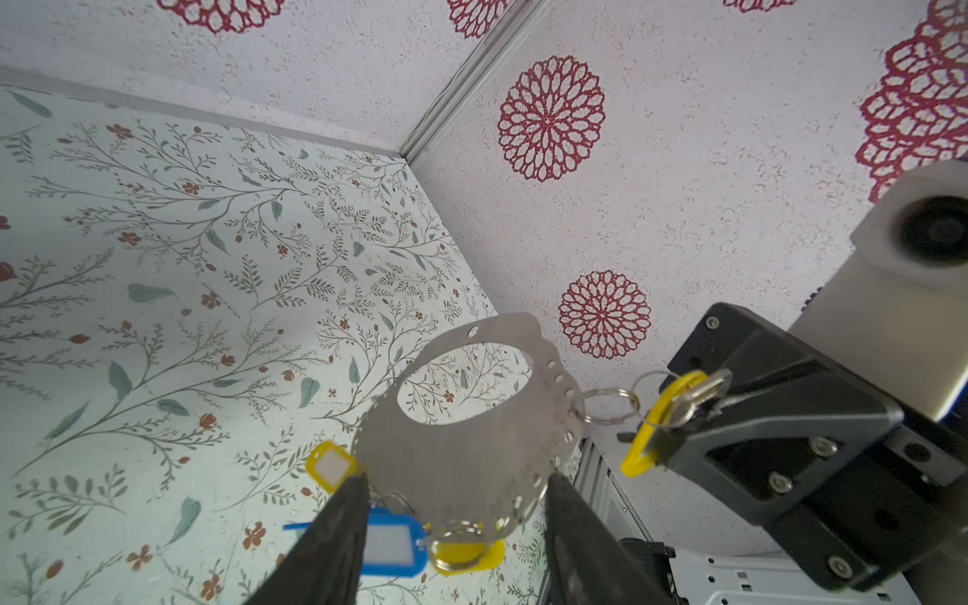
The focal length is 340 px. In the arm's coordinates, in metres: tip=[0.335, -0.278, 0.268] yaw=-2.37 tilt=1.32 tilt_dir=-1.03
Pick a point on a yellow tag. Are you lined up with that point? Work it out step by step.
Yellow tag: pixel (640, 461)
Going straight down, the gripper lands at: (195, 589)
Gap right in the image ≈ 0.066 m
Gap up in the image ≈ 0.016 m
Image right, in the arm's axes = (cos(yaw), sin(yaw)) = (cos(-2.37), sin(-2.37)) = (-0.717, -0.697)
Image up, in the arm's axes = (-sin(yaw), cos(yaw)) = (0.697, -0.717)
Move = gap right * image right + gap up * image up = 0.066 * (-0.717, -0.697) + 0.016 * (0.697, -0.717) = (-0.036, -0.057) m
New position = tip + move = (0.335, -0.278) + (-0.036, -0.057) = (0.299, -0.335) m
Length of the move = sqrt((-0.036)^2 + (-0.057)^2) = 0.067 m
Lined up (within 0.02 m)? 0.067 >= 0.02, so no
